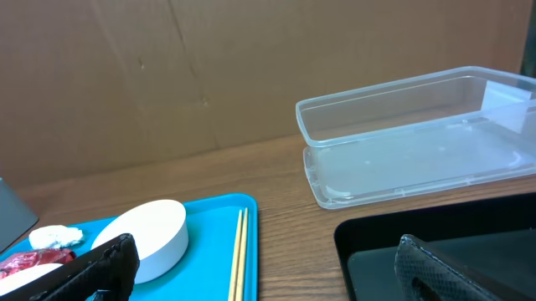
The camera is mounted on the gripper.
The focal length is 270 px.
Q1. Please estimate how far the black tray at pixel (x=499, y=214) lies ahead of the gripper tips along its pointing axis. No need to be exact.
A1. Estimated 0.16 meters.

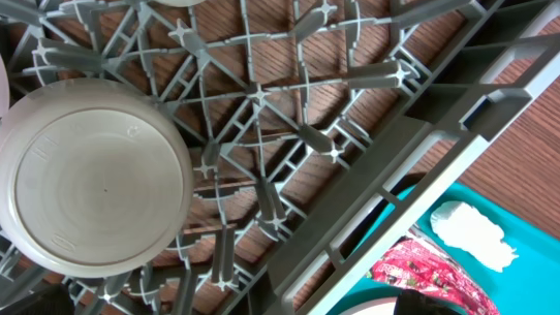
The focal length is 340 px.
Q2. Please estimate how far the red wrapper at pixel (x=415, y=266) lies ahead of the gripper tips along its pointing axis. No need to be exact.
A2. Estimated 0.16 meters.

